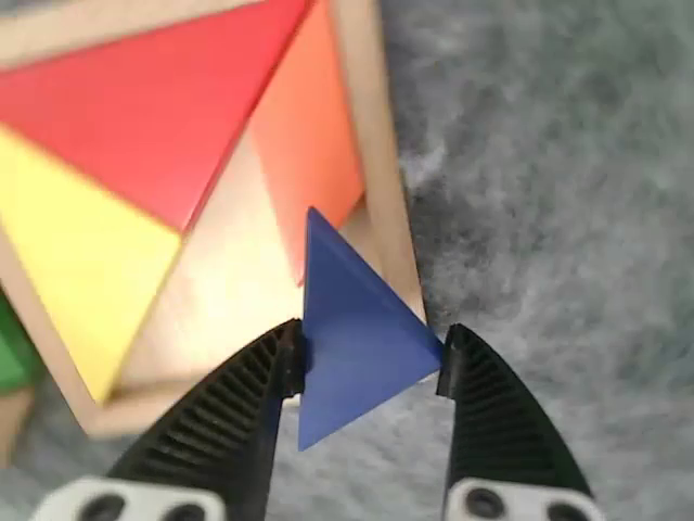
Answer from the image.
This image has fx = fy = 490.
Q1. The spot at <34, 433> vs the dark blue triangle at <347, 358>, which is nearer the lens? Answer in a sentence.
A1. Of the dark blue triangle at <347, 358> and the spot at <34, 433>, the one nearer the lens is the dark blue triangle at <347, 358>.

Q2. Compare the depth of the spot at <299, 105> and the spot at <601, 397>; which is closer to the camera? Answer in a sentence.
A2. Between the spot at <299, 105> and the spot at <601, 397>, the one closer to the camera is the spot at <299, 105>.

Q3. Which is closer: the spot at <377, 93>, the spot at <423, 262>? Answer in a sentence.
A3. Out of the spot at <377, 93> and the spot at <423, 262>, closest to the camera is the spot at <377, 93>.

